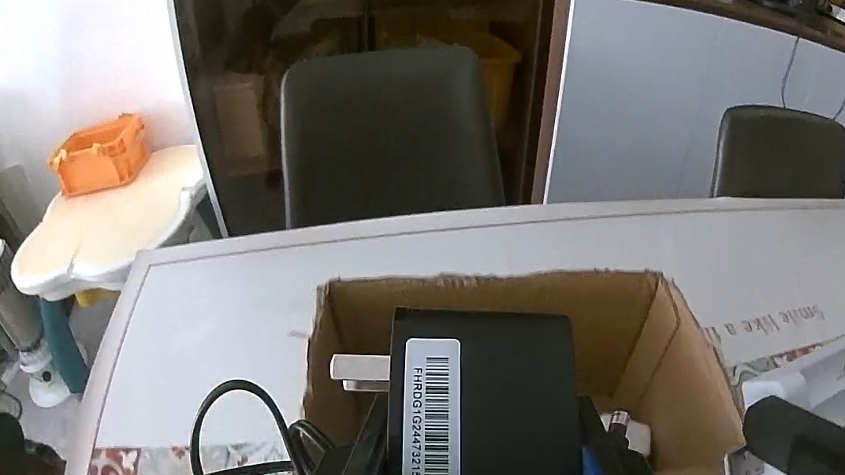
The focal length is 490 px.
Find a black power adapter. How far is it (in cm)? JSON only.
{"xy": [481, 402], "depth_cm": 10.3}
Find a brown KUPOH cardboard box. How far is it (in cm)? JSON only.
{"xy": [647, 360], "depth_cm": 35.1}
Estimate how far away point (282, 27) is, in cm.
92.6
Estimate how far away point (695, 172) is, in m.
1.194
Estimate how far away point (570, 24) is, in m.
0.889
